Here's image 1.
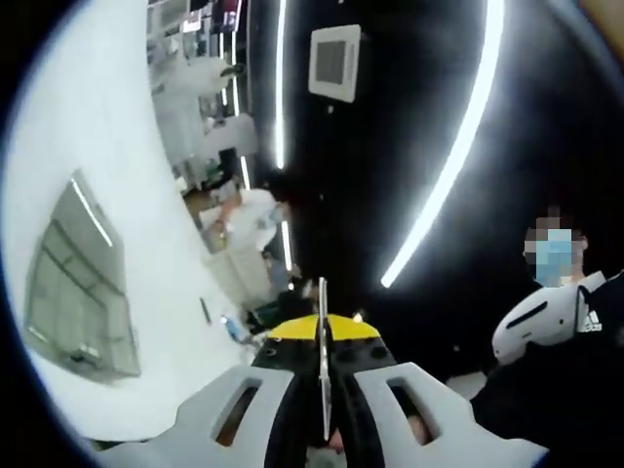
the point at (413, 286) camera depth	2.88 m.
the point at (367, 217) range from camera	3.15 m.
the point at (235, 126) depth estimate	4.30 m.
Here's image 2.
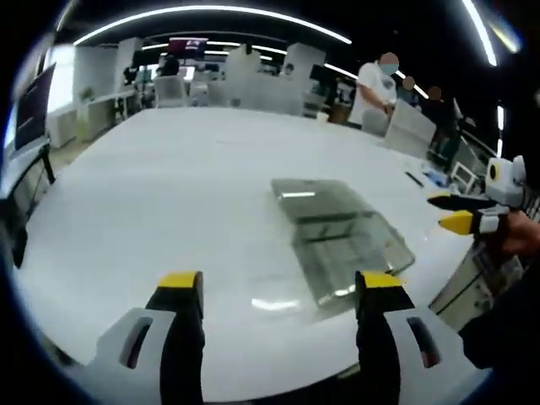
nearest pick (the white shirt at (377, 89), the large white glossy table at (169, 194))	The large white glossy table.
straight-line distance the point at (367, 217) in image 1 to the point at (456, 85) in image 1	2.28 m.
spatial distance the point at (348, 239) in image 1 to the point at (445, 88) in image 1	2.87 m.
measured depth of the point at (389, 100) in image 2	1.24 m.
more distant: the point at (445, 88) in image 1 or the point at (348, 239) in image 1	The point at (348, 239) in image 1.
